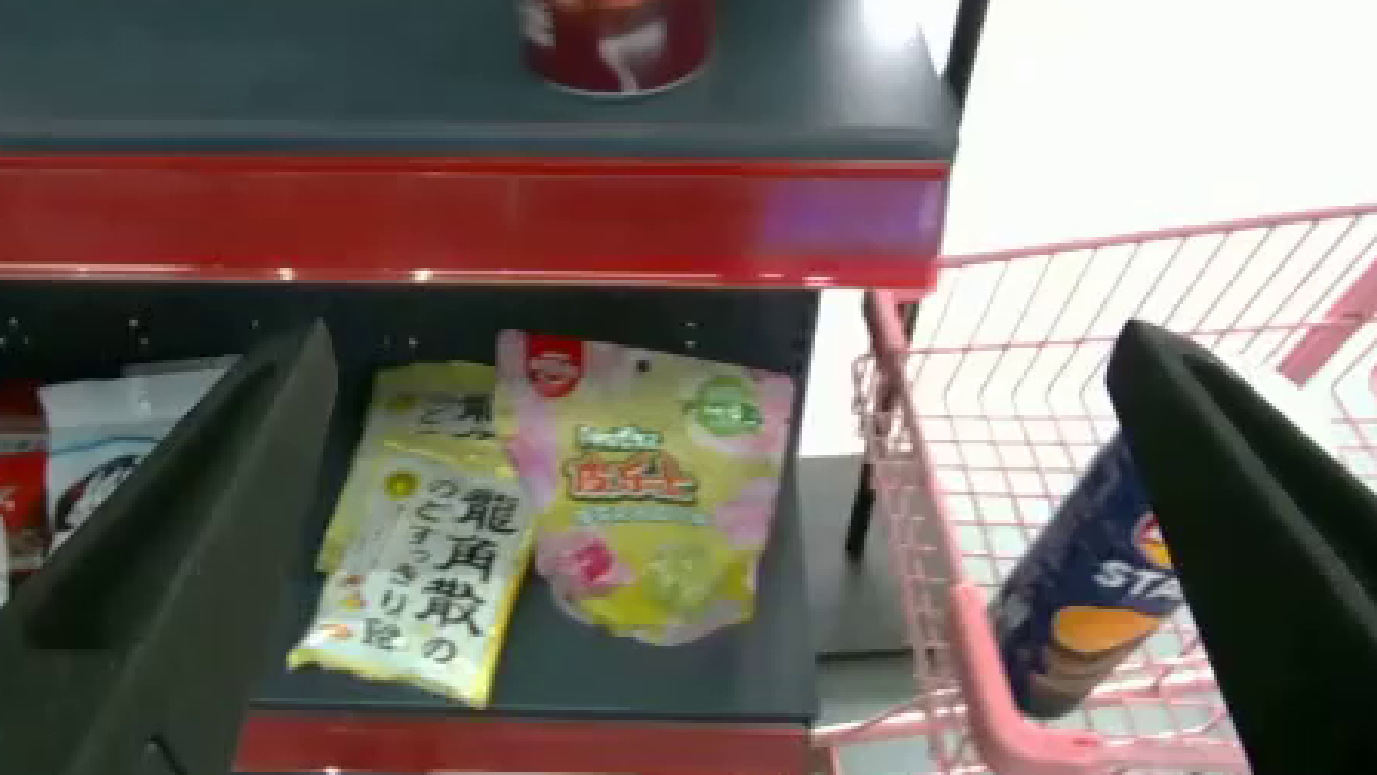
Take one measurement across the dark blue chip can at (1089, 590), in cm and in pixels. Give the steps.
True size ≈ 6.6 cm
Endpoints: (1037, 538), (1141, 642)
Size in pixels = sqrt((1141 - 1037)^2 + (642 - 538)^2) = 147 px
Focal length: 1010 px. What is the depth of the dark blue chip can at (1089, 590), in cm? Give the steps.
Depth = focal length * true size / size in pixels = 1010 * 6.6 / 147 = 45.3 cm
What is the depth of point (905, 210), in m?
0.319
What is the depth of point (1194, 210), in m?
1.757
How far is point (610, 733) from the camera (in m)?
0.632
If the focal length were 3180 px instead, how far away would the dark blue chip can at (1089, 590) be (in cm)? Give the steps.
Depth = focal length * true size / size in pixels = 3180 * 6.6 / 147 = 142.8 cm
